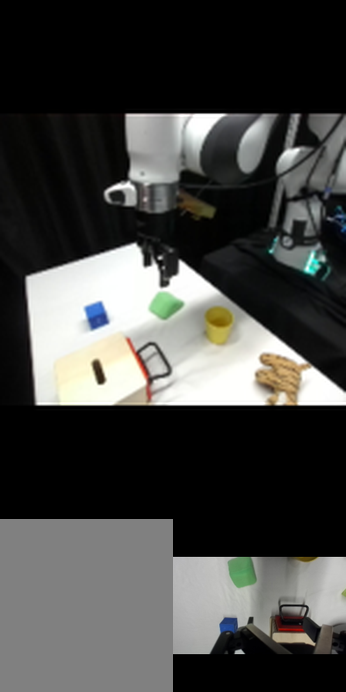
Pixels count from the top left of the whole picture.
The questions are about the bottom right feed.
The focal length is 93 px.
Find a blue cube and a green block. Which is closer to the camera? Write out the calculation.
Blue cube: pixel (228, 625), depth ≈ 36.8 cm
Green block: pixel (242, 571), depth ≈ 29.9 cm
Comparison: 29.9 < 36.8
Answer: green block
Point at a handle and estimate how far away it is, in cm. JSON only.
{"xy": [293, 613], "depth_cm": 39.6}
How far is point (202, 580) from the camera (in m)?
0.358
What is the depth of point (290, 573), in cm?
33.8
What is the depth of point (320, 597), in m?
0.366
